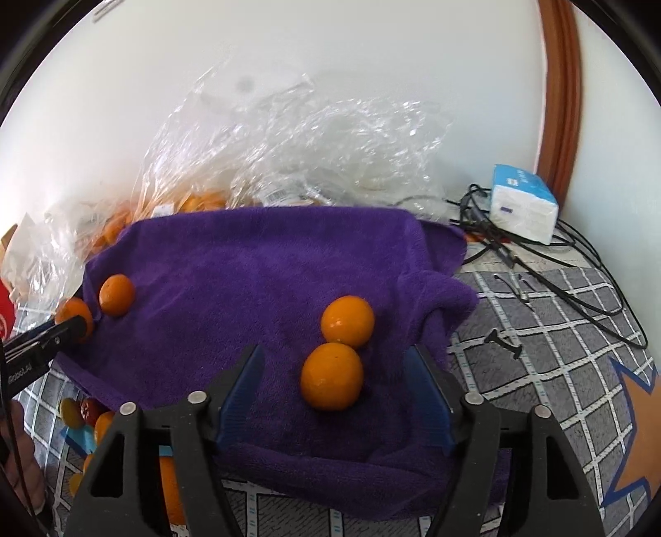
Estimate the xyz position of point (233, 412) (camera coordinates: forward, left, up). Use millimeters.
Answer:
(71, 34, -43)

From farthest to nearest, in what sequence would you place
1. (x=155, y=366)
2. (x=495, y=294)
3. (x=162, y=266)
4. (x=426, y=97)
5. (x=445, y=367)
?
(x=426, y=97), (x=162, y=266), (x=495, y=294), (x=155, y=366), (x=445, y=367)

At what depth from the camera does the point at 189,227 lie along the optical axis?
0.242 metres

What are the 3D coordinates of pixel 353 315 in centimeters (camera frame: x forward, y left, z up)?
(14.1, -1.0, -1.9)

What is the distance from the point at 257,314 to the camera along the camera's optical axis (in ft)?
0.578

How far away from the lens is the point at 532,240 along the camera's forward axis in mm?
243

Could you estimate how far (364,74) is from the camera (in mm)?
265

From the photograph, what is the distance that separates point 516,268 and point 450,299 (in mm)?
142

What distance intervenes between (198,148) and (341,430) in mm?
368

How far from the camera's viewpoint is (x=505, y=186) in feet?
0.767

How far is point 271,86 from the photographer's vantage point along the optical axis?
0.269m

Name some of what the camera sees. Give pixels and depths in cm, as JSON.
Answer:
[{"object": "tissue pack", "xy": [522, 203], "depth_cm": 22.7}, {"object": "purple towel", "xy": [256, 269], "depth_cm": 21.5}, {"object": "mandarin", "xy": [331, 376], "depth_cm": 11.4}]

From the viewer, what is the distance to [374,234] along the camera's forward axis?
215 millimetres

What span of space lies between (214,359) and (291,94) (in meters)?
0.325

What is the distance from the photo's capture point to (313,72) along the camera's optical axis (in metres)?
0.263

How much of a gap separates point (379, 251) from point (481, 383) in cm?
13.2

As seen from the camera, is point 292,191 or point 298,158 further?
point 298,158

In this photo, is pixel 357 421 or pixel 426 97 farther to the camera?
pixel 426 97
